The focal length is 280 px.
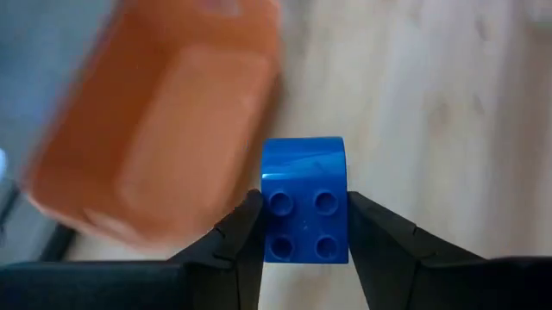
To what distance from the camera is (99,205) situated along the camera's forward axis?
217 millimetres

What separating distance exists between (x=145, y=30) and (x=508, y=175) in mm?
324

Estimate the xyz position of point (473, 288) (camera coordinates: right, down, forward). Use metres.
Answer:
(0.031, 0.021, 0.044)

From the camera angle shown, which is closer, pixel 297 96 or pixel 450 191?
pixel 450 191

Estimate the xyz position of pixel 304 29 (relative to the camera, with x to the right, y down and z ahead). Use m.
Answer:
(0.026, -0.129, 0.280)

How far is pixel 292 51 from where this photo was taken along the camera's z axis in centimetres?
27.5

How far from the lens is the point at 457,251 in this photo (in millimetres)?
62

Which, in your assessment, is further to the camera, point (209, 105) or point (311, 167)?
point (209, 105)

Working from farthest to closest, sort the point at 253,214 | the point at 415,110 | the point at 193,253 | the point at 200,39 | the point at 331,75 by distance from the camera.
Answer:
the point at 200,39 → the point at 331,75 → the point at 415,110 → the point at 253,214 → the point at 193,253

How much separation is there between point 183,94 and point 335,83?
0.150m

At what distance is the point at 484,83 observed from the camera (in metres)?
0.227

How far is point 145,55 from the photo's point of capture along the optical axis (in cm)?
26.5

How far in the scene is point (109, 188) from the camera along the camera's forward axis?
0.248 meters

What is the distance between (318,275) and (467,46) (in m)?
0.231

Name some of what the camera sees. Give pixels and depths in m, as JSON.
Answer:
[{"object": "small blue block", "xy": [304, 211], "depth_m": 0.099}]

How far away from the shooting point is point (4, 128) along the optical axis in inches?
13.04

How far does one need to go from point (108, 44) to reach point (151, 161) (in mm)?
106

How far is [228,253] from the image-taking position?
0.061 metres
